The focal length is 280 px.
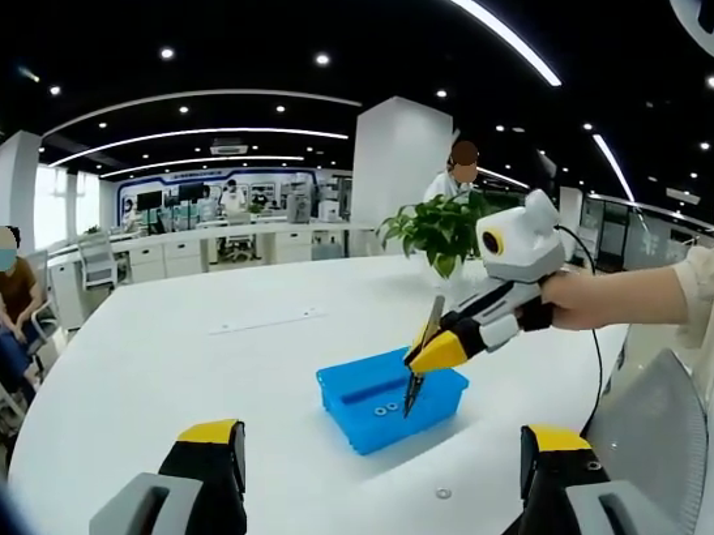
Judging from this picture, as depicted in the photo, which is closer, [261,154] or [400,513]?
[400,513]

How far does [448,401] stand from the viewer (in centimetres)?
29.6

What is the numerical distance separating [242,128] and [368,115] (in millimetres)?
2468

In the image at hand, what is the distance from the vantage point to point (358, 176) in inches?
148.19

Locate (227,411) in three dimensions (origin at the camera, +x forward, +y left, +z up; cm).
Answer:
(30.5, 18.1, -18.8)

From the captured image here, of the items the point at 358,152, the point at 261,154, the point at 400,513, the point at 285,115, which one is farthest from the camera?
the point at 261,154

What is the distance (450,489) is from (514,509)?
74 millimetres

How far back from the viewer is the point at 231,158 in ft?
17.646

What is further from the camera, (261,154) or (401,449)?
(261,154)

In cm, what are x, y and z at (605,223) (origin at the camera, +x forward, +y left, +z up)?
(384.1, -497.2, 105.7)

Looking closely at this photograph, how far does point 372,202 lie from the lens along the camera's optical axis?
135.50 inches

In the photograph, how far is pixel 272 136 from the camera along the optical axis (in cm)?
510.5

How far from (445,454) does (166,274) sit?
2.731 metres

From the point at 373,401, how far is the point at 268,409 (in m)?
0.147

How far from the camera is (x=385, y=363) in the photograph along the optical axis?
0.375 m

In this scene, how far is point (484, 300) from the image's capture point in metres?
0.242

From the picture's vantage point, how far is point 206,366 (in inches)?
15.89

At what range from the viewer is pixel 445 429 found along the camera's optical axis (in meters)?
0.287

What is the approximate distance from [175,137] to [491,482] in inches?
245.31

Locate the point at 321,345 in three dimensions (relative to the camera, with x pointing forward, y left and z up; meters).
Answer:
(0.506, 0.069, -0.147)

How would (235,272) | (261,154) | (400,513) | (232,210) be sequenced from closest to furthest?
(400,513) → (235,272) → (232,210) → (261,154)

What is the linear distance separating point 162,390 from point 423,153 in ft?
11.435
